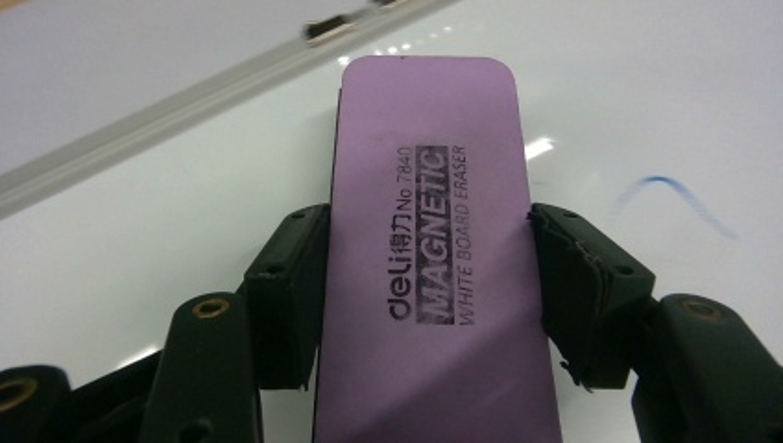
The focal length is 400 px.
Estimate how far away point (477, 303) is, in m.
0.08
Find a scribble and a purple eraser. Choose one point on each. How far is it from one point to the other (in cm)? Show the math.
Scribble: pixel (656, 179), depth ≈ 13.0 cm
Purple eraser: pixel (436, 366), depth ≈ 7.7 cm
Gap in the image plane ≈ 8.9 cm
Depth gap = 13.0 − 7.7 = 5.3 cm
Distance = √(gap in the image plane² + depth gap²) = √(8.9² + 5.3²) = 10.4 cm
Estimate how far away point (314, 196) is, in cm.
13.4
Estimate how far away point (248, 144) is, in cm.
14.4
